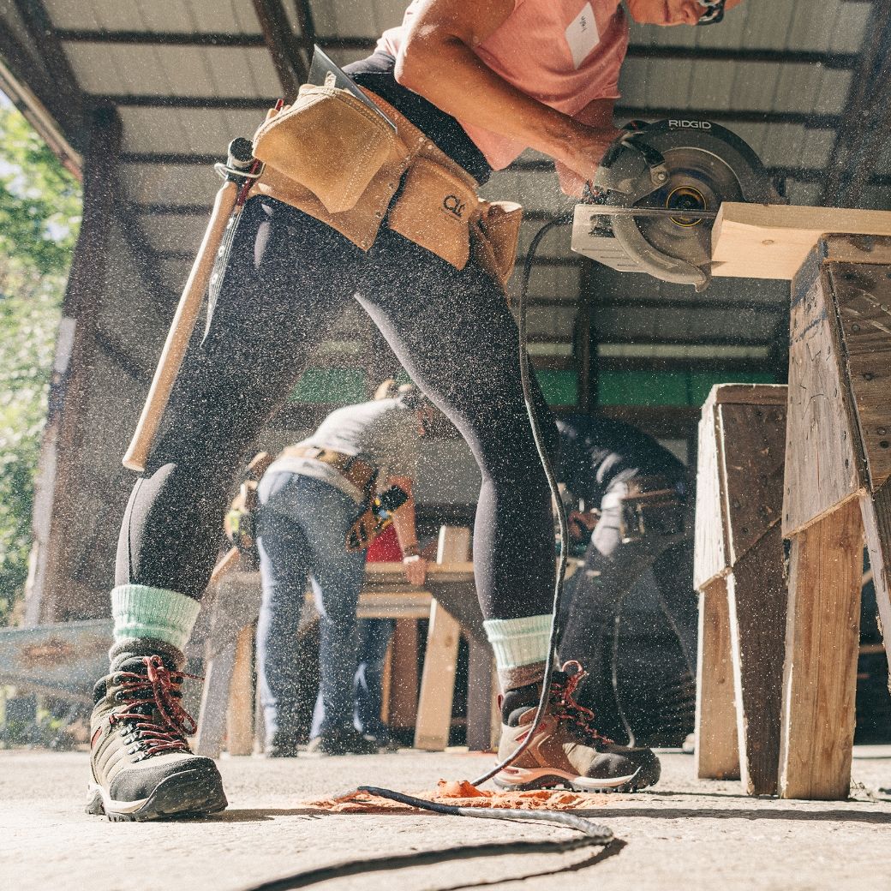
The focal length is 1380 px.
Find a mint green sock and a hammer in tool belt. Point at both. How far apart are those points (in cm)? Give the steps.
Mint green sock: at (152, 615), depth: about 155.9 cm
Hammer in tool belt: at (195, 291), depth: about 174.8 cm
Offset in the image plane: about 38.7 cm
Depth offset = 174.8 - 155.9 = 18.9 cm
Straight-line distance = sqrt(offset in the image plane^2 + depth offset^2) = sqrt(38.7^2 + 18.9^2) = 43.1 cm
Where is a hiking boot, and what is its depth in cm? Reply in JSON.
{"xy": [147, 745], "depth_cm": 149.3}
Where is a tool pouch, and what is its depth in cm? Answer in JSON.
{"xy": [325, 144], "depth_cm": 165.9}
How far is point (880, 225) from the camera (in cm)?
155.1
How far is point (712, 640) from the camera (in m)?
2.129
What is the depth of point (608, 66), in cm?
184.3
